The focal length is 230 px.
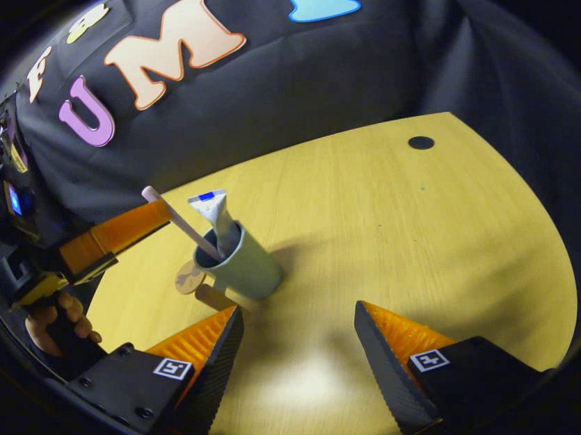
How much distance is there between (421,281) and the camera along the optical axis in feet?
0.66

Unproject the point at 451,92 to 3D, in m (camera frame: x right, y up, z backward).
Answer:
(0.402, 0.357, -0.362)

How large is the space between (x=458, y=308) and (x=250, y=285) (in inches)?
9.23

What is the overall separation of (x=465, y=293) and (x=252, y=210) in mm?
387

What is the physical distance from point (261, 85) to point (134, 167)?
0.57 meters

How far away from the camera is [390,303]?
0.20 m

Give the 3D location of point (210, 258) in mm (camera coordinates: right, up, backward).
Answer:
(-101, -59, -266)

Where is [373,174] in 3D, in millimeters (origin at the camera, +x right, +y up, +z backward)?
(142, 85, -357)

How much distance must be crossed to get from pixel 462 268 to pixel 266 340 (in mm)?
246

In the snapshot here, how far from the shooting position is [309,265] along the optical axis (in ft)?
0.94

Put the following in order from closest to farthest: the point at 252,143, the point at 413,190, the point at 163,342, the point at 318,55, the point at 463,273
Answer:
the point at 163,342
the point at 463,273
the point at 413,190
the point at 318,55
the point at 252,143

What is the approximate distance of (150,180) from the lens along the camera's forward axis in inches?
28.13

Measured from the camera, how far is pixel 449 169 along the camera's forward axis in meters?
0.28

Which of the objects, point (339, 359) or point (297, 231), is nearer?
point (339, 359)

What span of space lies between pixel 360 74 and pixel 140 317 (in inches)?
30.61

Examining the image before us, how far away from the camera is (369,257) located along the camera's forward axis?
0.26 metres

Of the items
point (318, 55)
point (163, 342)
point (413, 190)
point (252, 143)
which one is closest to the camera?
point (163, 342)

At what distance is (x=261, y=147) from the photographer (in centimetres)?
58.6

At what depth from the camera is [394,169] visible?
1.119 ft

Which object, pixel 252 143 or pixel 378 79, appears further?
pixel 252 143

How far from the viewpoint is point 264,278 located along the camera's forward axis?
0.26m

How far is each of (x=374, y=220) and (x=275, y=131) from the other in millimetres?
393

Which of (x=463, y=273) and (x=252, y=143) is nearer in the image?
(x=463, y=273)
